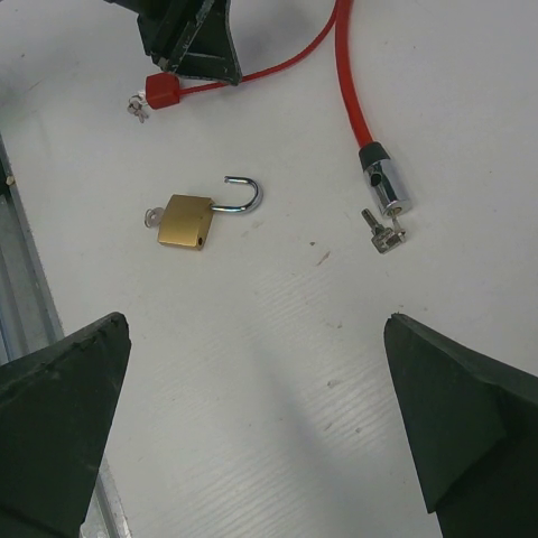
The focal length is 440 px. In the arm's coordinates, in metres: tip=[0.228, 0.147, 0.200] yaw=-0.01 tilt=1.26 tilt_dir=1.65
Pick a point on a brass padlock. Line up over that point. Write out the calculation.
Brass padlock: at (184, 221)
Spot straight below the gripper: (331, 385)
Gap right in the picture ≈ -0.117 m
Gap up in the picture ≈ 0.141 m
Picture right, in the arm's axes = (cos(yaw), sin(yaw)) = (cos(-0.01), sin(-0.01)) = (1.000, -0.010)
Picture up, in the arm's axes = (-sin(yaw), cos(yaw)) = (0.010, 1.000)
Move = gap right × picture right + gap up × picture up = -0.117 × (1.000, -0.010) + 0.141 × (0.010, 1.000) = (-0.116, 0.142) m
Target = tip + move = (0.228, 0.147) + (-0.116, 0.142) = (0.112, 0.289) m
Distance to move = √((-0.116)² + 0.142²) = 0.183 m
Lined up before the move (within 0.02 m)? 0.183 ≥ 0.02, so no
